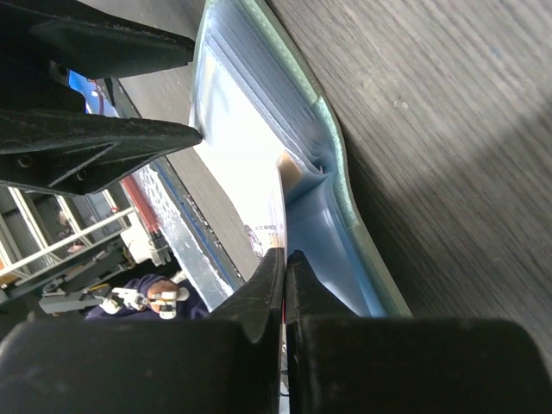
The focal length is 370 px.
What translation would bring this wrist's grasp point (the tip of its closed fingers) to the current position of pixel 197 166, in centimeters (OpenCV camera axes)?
(-6.8, -5.4, 16.4)

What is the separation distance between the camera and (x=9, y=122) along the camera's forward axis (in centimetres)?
15.0

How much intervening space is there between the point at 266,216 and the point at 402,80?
0.261 feet

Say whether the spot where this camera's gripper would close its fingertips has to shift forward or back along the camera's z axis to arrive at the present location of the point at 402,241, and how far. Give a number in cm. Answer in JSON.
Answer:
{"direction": "back", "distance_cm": 2.6}

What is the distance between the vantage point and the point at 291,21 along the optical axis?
0.12 m

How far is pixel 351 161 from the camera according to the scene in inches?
4.95

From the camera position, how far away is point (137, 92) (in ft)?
1.25

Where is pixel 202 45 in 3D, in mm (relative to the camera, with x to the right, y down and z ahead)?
(-27, -59, 138)

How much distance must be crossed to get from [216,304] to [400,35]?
0.67 metres

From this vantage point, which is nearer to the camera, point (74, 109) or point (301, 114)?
point (301, 114)

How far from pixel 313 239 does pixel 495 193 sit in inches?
2.56

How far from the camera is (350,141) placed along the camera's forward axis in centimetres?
12.1

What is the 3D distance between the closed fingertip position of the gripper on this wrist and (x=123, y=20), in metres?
0.13

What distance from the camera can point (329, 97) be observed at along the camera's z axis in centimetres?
11.9

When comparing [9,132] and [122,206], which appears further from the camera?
[122,206]

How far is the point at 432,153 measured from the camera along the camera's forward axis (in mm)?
94

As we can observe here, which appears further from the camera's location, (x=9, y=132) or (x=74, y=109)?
(x=74, y=109)

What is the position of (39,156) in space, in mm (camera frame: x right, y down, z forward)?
(-113, -24, 183)

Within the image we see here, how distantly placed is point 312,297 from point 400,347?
0.06 metres

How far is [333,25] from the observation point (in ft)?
0.34

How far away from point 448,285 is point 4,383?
0.11 m

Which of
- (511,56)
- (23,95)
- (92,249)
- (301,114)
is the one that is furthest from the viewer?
(92,249)

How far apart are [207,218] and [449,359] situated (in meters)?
0.37

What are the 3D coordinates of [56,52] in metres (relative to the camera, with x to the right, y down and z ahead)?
(-0.106, -0.075, 0.185)

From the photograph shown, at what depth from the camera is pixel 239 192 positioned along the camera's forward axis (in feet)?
0.58

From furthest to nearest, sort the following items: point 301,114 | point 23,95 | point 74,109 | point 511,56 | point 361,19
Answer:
point 74,109 → point 23,95 → point 301,114 → point 361,19 → point 511,56

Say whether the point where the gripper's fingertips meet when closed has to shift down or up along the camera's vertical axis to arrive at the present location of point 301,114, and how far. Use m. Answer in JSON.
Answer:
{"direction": "up", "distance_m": 0.050}
